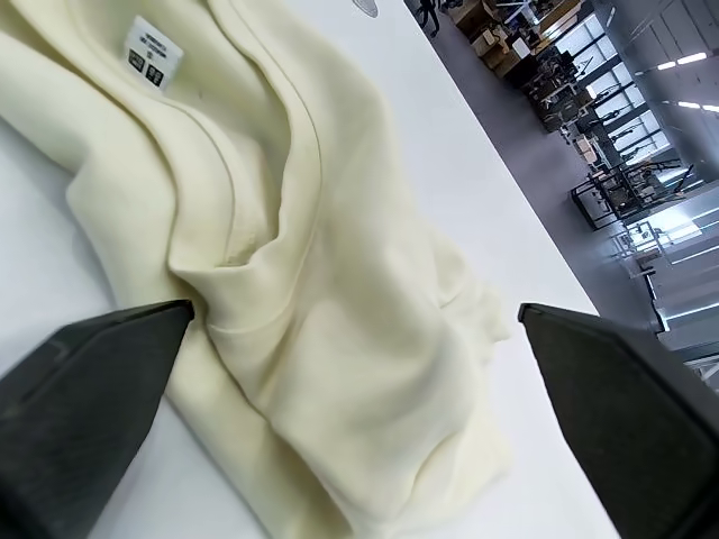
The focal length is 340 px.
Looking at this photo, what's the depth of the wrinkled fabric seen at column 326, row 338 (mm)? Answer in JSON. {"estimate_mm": 94}
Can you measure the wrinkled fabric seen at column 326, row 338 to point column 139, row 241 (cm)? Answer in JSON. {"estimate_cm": 5.3}
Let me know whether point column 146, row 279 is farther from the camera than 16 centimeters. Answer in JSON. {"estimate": false}
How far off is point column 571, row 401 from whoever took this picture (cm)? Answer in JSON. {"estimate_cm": 7.7}
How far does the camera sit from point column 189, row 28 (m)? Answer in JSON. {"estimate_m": 0.104}
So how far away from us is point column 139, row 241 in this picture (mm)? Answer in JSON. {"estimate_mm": 85}
